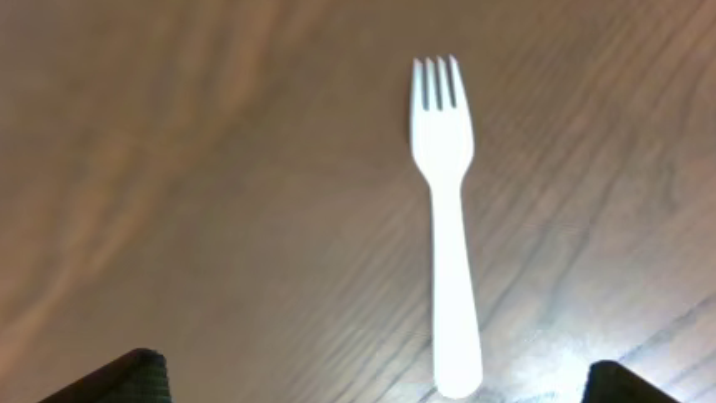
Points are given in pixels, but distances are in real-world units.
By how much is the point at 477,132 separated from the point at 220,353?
0.168 metres

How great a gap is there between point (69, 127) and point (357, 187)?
0.472 ft

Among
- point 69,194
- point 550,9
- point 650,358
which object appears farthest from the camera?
point 69,194

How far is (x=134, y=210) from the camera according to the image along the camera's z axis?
269 millimetres

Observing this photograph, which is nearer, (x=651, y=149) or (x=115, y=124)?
(x=651, y=149)

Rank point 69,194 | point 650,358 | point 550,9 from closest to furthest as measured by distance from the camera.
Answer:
point 550,9
point 650,358
point 69,194

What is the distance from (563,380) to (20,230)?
11.07 inches

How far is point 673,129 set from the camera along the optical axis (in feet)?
0.757

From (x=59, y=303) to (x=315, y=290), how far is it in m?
0.136

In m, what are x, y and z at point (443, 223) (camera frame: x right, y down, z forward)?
(0.040, 0.010, 0.250)

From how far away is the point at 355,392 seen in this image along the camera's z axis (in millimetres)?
272

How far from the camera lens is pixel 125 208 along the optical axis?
269mm

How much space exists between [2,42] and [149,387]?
24.2 centimetres

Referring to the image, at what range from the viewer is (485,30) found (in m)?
0.233

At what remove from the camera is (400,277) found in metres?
0.258

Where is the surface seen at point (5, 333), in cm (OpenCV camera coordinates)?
(-18.8, 7.1, 29.0)

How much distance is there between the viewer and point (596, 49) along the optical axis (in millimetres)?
229

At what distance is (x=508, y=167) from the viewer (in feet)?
0.795

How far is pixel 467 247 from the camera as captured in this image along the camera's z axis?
0.251 metres

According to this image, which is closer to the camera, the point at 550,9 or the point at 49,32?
the point at 550,9

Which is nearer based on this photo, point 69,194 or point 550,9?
point 550,9

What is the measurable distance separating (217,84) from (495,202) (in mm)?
139

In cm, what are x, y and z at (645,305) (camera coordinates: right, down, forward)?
(13.3, 4.8, 24.5)
